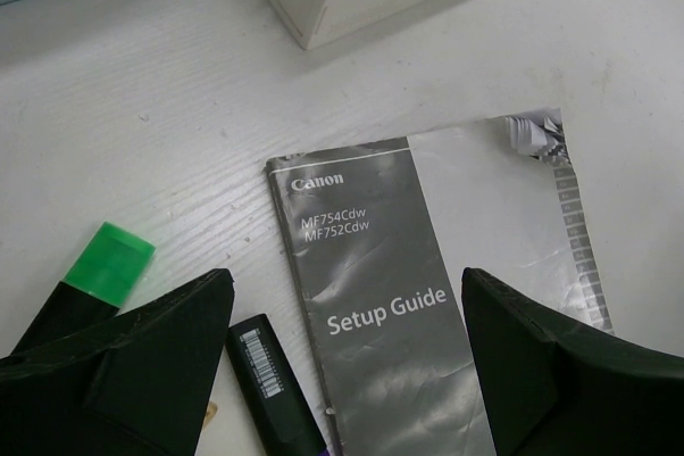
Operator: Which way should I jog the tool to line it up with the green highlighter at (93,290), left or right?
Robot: I'm going with left.
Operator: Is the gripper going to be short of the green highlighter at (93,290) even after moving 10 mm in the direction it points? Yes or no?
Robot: yes
